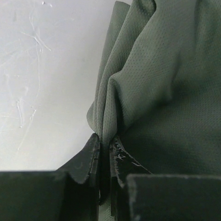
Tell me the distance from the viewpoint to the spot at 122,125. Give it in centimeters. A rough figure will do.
Approx. 15cm

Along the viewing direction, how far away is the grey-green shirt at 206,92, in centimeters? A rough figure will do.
Approx. 18cm

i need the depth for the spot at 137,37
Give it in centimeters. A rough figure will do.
Approx. 14cm

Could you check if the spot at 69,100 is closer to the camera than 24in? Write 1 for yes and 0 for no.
1

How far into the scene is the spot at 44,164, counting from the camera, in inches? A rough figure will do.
Approx. 14in

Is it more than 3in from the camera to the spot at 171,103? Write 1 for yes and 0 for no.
1

